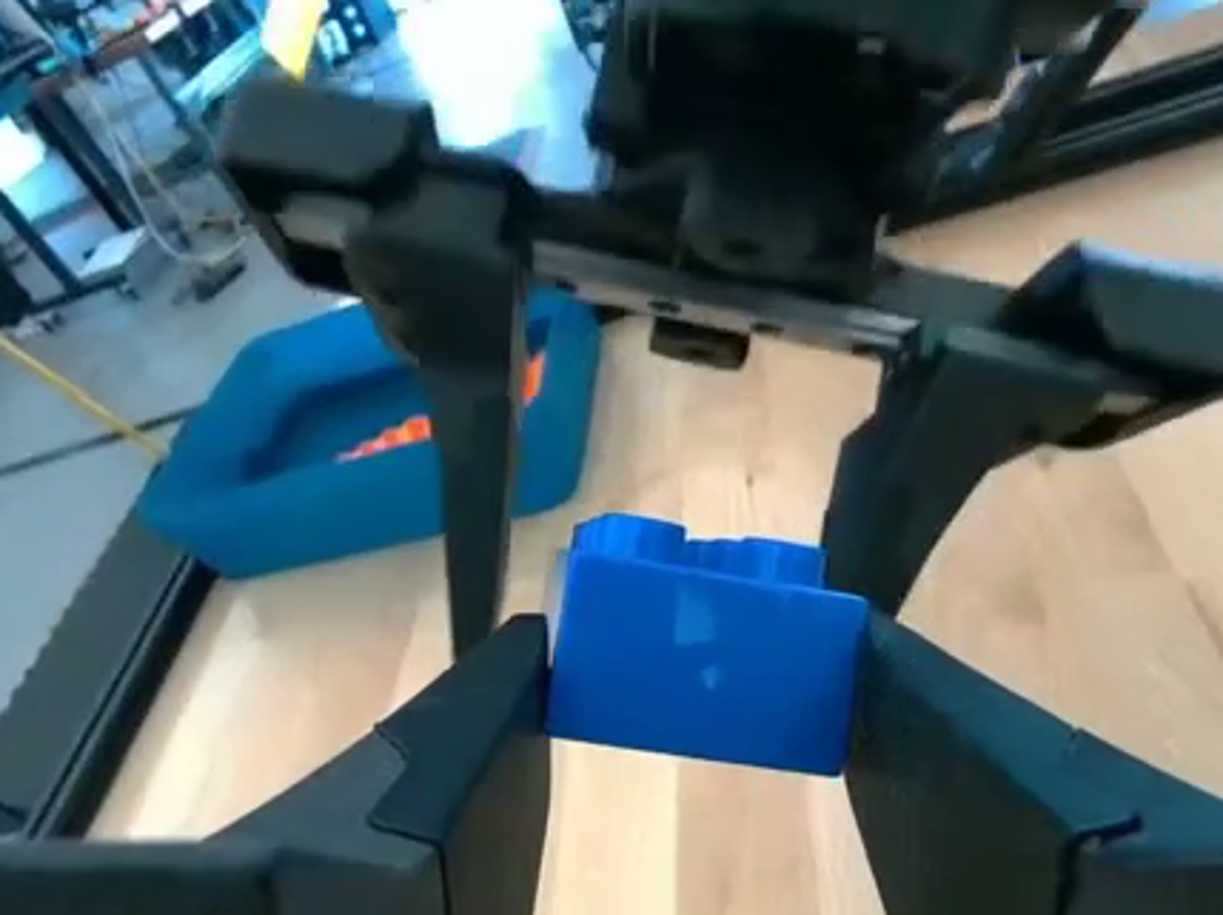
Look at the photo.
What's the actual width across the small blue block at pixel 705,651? Just about 3.2 cm.
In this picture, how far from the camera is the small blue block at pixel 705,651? About 9.8 cm from the camera.
